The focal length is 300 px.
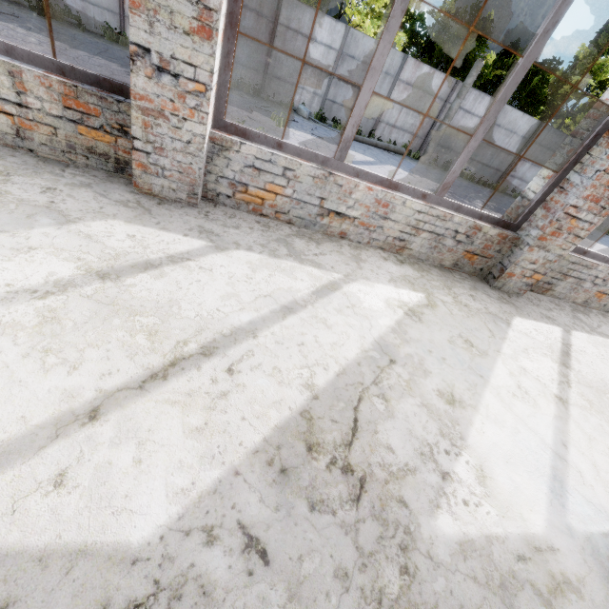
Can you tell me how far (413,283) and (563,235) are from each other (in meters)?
1.99

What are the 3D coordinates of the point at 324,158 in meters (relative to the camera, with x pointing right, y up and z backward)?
(0.21, 1.53, -3.19)

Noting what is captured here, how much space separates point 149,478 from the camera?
136cm

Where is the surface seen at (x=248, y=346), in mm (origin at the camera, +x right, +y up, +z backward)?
(-378, -287, -2066)

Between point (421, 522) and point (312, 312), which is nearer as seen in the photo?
point (421, 522)

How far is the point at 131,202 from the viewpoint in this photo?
282 centimetres

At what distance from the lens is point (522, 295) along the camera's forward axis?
4371mm

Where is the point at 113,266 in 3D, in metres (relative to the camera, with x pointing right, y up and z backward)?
(-1.36, 0.27, -2.17)

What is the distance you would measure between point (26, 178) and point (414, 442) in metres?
3.66

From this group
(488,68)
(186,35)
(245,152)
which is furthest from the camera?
(488,68)

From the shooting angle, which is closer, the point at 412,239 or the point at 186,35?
the point at 186,35

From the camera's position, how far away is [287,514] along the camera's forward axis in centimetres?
143

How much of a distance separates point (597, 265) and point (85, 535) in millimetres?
6131

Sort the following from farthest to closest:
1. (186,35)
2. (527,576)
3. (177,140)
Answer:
(177,140) → (186,35) → (527,576)

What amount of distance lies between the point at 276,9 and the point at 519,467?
17.5 m

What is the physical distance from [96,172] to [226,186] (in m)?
1.24

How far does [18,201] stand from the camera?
91.7 inches

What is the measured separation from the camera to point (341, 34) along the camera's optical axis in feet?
44.5

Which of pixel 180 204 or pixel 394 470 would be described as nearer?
pixel 394 470

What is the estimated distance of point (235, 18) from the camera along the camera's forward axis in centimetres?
242

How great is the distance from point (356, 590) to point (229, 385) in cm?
112

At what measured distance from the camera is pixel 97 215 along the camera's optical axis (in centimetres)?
252

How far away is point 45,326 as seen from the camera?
169cm
